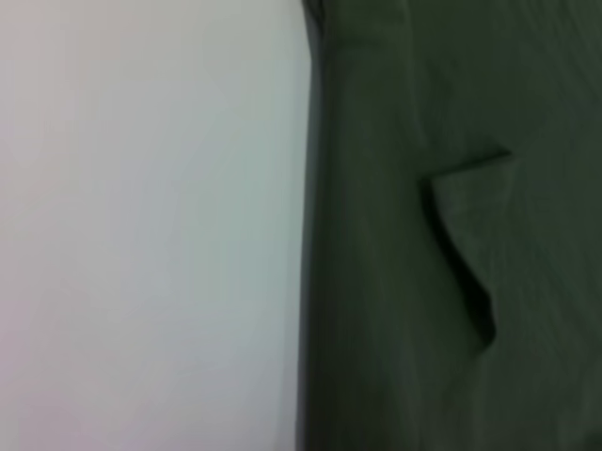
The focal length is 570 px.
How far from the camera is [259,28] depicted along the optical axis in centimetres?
22.1

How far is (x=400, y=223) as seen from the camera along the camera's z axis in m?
0.240

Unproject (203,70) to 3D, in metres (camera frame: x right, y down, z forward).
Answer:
(-0.032, -0.055, 0.199)

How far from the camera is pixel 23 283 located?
0.146 metres

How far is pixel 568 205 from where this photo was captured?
0.346 m

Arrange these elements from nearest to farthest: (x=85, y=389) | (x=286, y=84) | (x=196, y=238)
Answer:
1. (x=85, y=389)
2. (x=196, y=238)
3. (x=286, y=84)

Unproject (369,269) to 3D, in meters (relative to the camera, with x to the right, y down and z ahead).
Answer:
(0.029, 0.015, 0.223)

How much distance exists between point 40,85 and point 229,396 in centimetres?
10.6

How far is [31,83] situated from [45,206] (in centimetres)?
3.5

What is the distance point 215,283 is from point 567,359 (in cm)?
21.3

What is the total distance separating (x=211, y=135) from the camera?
194 mm

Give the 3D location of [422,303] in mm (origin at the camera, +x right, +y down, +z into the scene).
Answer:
(53, 31, 238)

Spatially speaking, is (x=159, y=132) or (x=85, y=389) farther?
(x=159, y=132)

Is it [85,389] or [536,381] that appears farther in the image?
[536,381]

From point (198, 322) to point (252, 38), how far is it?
11.1 cm

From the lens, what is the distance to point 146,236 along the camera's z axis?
0.171 m

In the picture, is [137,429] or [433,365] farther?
[433,365]

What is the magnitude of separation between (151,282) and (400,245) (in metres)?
0.110

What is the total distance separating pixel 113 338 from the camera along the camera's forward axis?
0.157 metres

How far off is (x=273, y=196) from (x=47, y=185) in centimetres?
7.7

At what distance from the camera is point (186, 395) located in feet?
0.548

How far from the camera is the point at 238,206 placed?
195 millimetres

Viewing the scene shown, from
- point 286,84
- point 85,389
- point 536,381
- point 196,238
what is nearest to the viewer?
point 85,389
